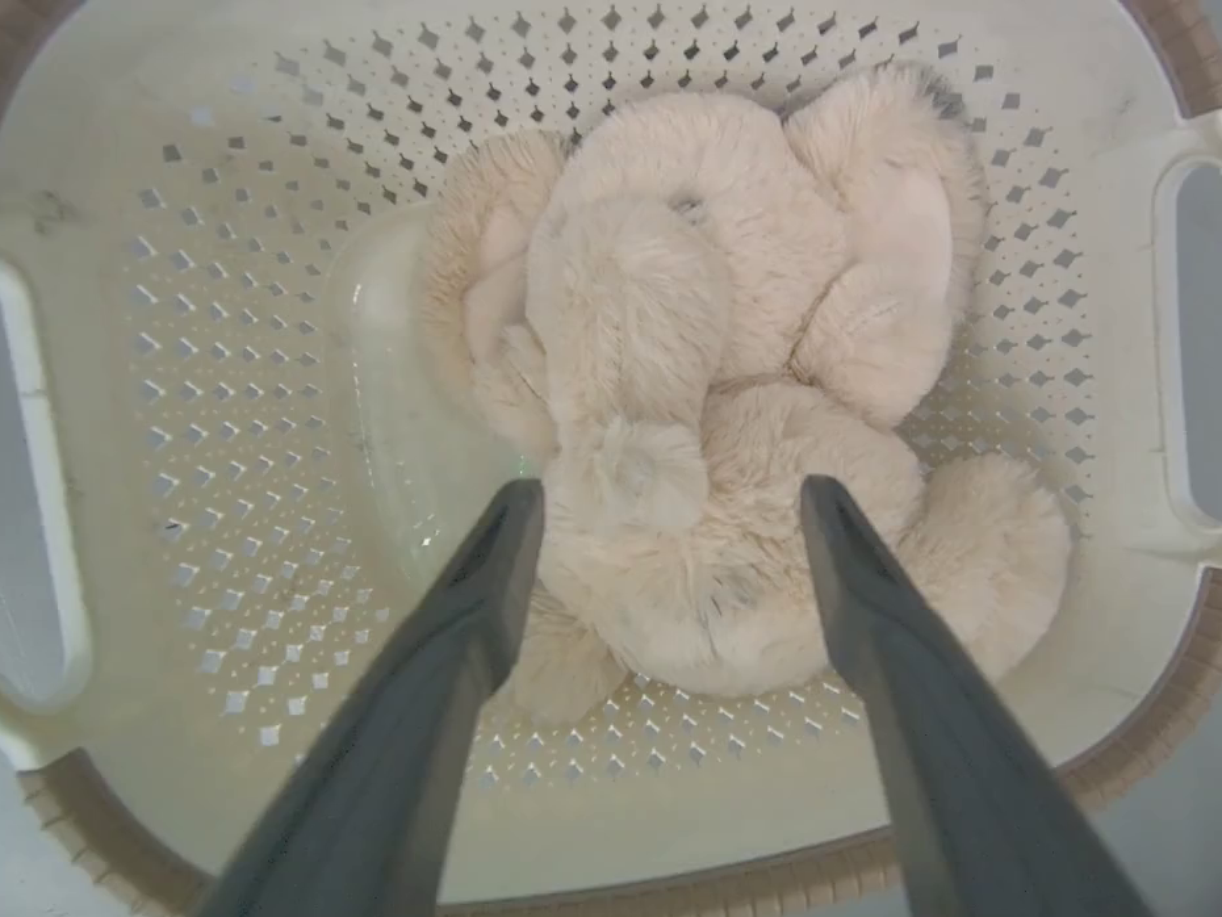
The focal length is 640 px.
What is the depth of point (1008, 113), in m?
0.193
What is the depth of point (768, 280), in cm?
19.1
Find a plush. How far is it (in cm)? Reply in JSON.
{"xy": [695, 280], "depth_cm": 17.8}
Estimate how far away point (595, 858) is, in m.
0.160
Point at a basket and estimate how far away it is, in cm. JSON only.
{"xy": [176, 162], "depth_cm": 16.8}
